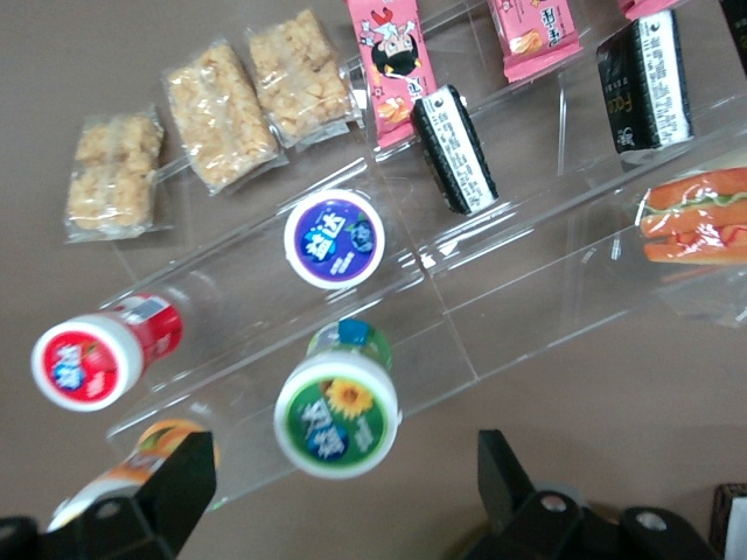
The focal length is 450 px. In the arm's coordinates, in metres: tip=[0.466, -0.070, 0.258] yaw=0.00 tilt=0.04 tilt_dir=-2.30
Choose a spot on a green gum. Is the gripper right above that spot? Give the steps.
Green gum: at (336, 408)
Going straight down, the gripper lands at: (358, 389)
Error right in the picture ~ -0.010 m
Error up in the picture ~ -0.008 m
Picture right, in the arm's axes = (cos(yaw), sin(yaw)) = (cos(0.00), sin(0.00)) = (1.000, 0.000)
Picture up, in the arm's axes = (-sin(yaw), cos(yaw)) = (0.000, 1.000)
Move = error right * picture right + error up * picture up = -0.010 * (1.000, 0.000) + (-0.008) * (0.000, 1.000) = (-0.010, -0.008) m
New position = tip + move = (0.466, -0.070) + (-0.010, -0.008) = (0.456, -0.078) m
Length of the move = sqrt((-0.010)**2 + (-0.008)**2) = 0.013 m
Lined up (within 0.02 m)? 0.013 < 0.02, so yes
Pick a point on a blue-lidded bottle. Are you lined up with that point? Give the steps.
Blue-lidded bottle: at (335, 238)
Going straight down, the gripper lands at: (358, 389)
Error right in the picture ~ -0.015 m
Error up in the picture ~ 0.062 m
Picture right, in the arm's axes = (cos(yaw), sin(yaw)) = (cos(0.00), sin(0.00)) = (1.000, 0.000)
Picture up, in the arm's axes = (-sin(yaw), cos(yaw)) = (0.000, 1.000)
Move = error right * picture right + error up * picture up = -0.015 * (1.000, 0.000) + 0.062 * (0.000, 1.000) = (-0.015, 0.062) m
New position = tip + move = (0.466, -0.070) + (-0.015, 0.062) = (0.451, -0.008) m
Length of the move = sqrt((-0.015)**2 + 0.062**2) = 0.064 m
Lined up (within 0.02 m)? 0.064 >= 0.02, so no
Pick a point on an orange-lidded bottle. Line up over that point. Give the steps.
Orange-lidded bottle: at (128, 468)
Going straight down, the gripper lands at: (358, 389)
Error right in the picture ~ -0.123 m
Error up in the picture ~ -0.052 m
Picture right, in the arm's axes = (cos(yaw), sin(yaw)) = (cos(0.00), sin(0.00)) = (1.000, 0.000)
Picture up, in the arm's axes = (-sin(yaw), cos(yaw)) = (0.000, 1.000)
Move = error right * picture right + error up * picture up = -0.123 * (1.000, 0.000) + (-0.052) * (0.000, 1.000) = (-0.123, -0.052) m
New position = tip + move = (0.466, -0.070) + (-0.123, -0.052) = (0.343, -0.122) m
Length of the move = sqrt((-0.123)**2 + (-0.052)**2) = 0.134 m
Lined up already (within 0.02 m)? 0.134 >= 0.02, so no
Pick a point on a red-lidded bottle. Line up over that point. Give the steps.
Red-lidded bottle: at (100, 356)
Going straight down, the gripper lands at: (358, 389)
Error right in the picture ~ -0.154 m
Error up in the picture ~ -0.003 m
Picture right, in the arm's axes = (cos(yaw), sin(yaw)) = (cos(0.00), sin(0.00)) = (1.000, 0.000)
Picture up, in the arm's axes = (-sin(yaw), cos(yaw)) = (0.000, 1.000)
Move = error right * picture right + error up * picture up = -0.154 * (1.000, 0.000) + (-0.003) * (0.000, 1.000) = (-0.154, -0.003) m
New position = tip + move = (0.466, -0.070) + (-0.154, -0.003) = (0.312, -0.073) m
Length of the move = sqrt((-0.154)**2 + (-0.003)**2) = 0.154 m
Lined up already (within 0.02 m)? 0.154 >= 0.02, so no
